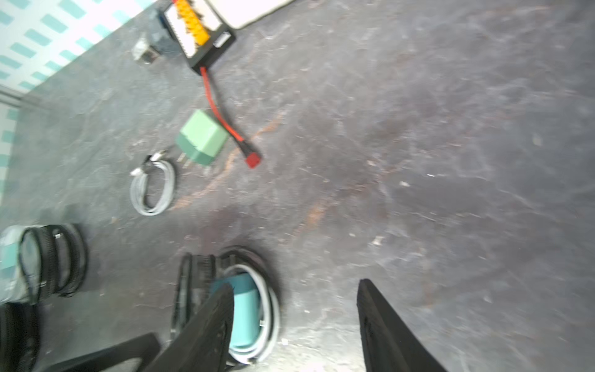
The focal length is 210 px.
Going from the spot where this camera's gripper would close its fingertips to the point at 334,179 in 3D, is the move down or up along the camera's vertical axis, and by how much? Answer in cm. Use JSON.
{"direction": "up", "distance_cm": 5.1}

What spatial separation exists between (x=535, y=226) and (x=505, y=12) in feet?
0.502

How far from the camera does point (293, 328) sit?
17.9cm

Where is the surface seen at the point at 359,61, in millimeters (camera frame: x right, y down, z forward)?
(65, -106, 199)

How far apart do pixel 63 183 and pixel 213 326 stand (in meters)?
0.464

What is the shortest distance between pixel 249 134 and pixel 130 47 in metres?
0.310

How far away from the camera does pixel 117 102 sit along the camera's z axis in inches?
13.49

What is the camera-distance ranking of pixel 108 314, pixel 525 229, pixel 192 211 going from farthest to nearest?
1. pixel 108 314
2. pixel 192 211
3. pixel 525 229

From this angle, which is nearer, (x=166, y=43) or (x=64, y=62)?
(x=166, y=43)

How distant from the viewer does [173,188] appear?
25.6 cm

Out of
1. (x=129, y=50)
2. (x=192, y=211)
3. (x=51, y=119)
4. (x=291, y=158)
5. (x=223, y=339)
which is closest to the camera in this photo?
(x=223, y=339)

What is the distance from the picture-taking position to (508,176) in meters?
0.144

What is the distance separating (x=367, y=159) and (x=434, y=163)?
49 millimetres

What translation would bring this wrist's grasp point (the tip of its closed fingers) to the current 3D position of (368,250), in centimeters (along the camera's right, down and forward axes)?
(6.1, 0.2, 7.3)

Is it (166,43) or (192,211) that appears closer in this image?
(192,211)

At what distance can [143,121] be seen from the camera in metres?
0.308

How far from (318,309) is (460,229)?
0.404ft

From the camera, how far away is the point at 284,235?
19.7 centimetres

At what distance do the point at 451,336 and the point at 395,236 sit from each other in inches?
2.64

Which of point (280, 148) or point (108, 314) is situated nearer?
point (280, 148)

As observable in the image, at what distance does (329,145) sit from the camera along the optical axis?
196 mm

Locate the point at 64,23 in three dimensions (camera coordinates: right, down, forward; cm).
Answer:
(-44.6, -28.7, 40.6)

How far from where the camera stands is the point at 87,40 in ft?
1.450

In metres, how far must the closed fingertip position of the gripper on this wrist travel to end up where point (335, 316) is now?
0.097

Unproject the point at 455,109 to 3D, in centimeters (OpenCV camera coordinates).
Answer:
(12.9, -5.2, 16.3)

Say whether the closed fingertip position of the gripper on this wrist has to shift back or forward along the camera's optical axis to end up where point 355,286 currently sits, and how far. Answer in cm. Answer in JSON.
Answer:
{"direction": "forward", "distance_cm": 7.2}

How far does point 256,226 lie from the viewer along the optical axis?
0.210m
